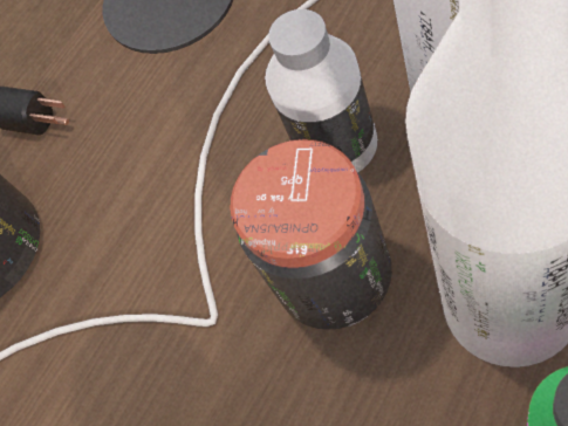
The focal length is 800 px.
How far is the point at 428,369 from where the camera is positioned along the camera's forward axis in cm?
42.8

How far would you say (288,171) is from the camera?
386 mm

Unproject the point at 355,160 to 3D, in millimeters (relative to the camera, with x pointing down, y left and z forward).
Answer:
(-32, -44, 483)

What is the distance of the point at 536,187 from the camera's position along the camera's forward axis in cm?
25.1

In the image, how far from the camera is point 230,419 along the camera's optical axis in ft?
1.46

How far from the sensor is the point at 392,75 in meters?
0.52

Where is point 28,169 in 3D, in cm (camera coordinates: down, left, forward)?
(-3.0, 17.3, 56.0)

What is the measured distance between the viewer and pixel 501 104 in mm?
234

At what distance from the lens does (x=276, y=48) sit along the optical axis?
1.350 feet

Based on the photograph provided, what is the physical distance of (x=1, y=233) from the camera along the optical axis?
487 mm

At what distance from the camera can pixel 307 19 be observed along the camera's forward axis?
0.41 meters
